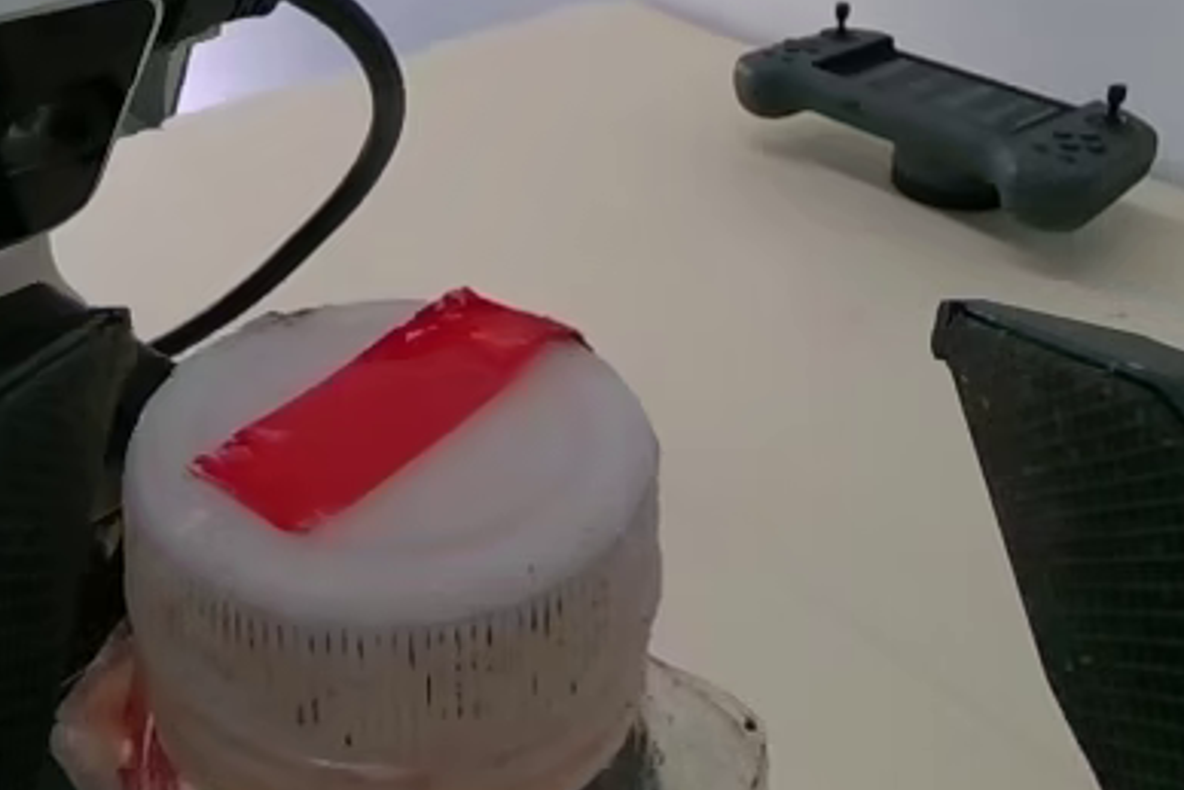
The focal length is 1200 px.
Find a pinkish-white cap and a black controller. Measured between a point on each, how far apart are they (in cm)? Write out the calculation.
Pinkish-white cap: at (392, 681), depth ≈ 8.2 cm
Black controller: at (984, 141), depth ≈ 56.1 cm
Difference in the image plane ≈ 27.6 cm
Depth difference = 56.1 - 8.2 = 47.9 cm
Total distance = √(difference in the image plane² + depth difference²) = √(27.6² + 47.9²) = 55.3 cm
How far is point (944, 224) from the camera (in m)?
0.60
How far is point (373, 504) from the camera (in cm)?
8.8
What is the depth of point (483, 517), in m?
0.09
